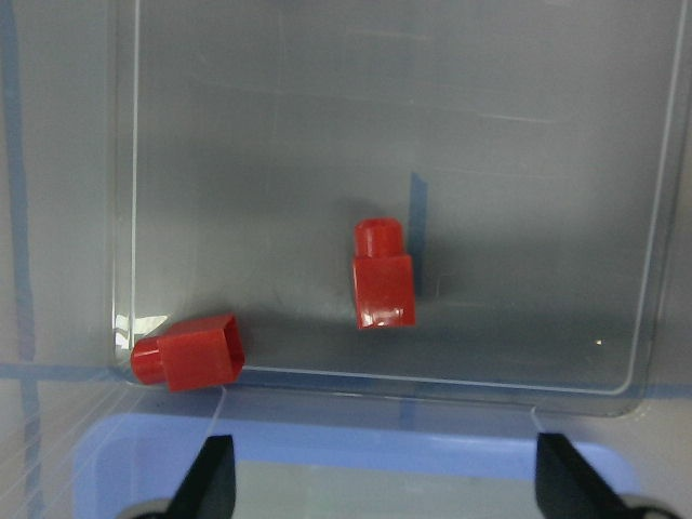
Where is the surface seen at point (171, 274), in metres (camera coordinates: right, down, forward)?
(-0.107, 0.009, 0.297)

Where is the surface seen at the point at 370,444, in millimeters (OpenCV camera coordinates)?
(11, 99, 267)

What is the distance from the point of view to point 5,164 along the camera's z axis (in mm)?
287

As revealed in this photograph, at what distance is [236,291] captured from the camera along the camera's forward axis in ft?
0.981

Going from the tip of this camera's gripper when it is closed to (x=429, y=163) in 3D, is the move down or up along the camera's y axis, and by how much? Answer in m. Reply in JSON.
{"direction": "up", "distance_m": 0.114}

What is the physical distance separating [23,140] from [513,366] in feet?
1.043

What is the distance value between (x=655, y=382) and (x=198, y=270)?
0.946 ft

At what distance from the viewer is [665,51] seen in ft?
0.927

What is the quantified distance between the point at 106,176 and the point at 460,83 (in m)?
0.210

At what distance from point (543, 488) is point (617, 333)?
0.648ft

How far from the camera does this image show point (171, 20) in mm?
279

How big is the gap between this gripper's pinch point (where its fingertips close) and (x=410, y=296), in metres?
0.111

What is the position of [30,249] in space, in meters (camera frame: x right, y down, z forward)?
(-0.189, -0.006, 0.295)

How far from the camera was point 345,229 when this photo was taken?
0.295 metres

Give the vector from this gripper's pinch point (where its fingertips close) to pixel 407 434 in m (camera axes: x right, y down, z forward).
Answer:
(0.020, 0.039, 0.119)

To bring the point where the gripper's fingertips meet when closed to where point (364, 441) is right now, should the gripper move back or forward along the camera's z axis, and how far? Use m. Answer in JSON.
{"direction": "forward", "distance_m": 0.109}

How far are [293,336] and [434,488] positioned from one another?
0.134 meters

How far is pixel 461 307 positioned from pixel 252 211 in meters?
0.137

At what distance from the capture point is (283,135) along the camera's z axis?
287 millimetres

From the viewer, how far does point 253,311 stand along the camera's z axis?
0.301m

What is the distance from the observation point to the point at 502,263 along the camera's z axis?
0.299 m

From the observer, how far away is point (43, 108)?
0.283m
